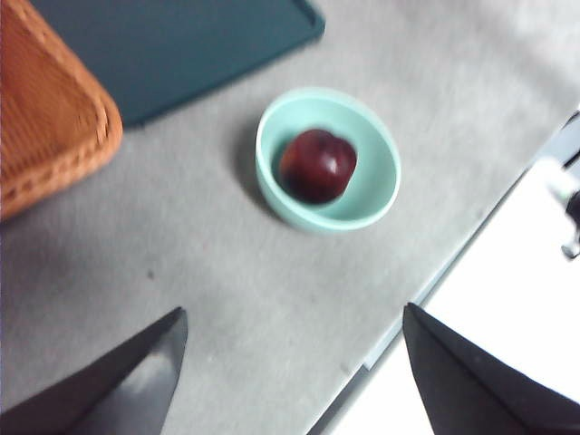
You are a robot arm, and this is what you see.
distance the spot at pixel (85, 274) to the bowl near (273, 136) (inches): 7.0
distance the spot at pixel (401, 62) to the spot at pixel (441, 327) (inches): 17.2
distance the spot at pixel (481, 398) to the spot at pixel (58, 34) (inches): 15.7
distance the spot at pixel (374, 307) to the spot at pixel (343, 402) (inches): 3.1
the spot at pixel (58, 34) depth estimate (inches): 13.5
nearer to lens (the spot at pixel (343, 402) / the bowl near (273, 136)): spot at pixel (343, 402)
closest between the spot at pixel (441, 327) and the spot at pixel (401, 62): spot at pixel (441, 327)
